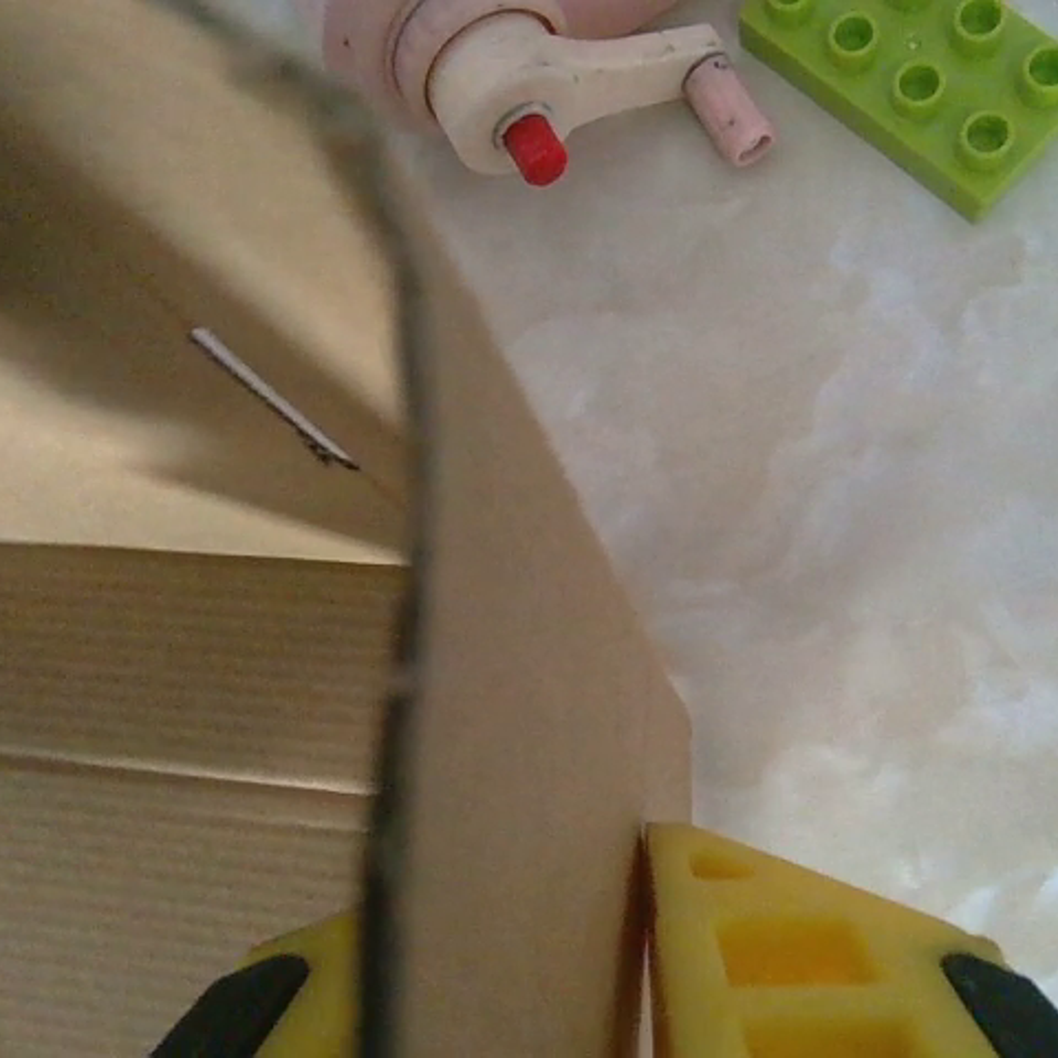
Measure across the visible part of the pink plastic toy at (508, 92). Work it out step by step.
Actual size ~ 7.3 cm
Edge pixels: (366, 92), (746, 92)
Size in pixels = 746 - 366 = 380 px
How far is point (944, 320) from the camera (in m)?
0.17
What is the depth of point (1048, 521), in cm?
16.1
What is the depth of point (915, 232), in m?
0.17
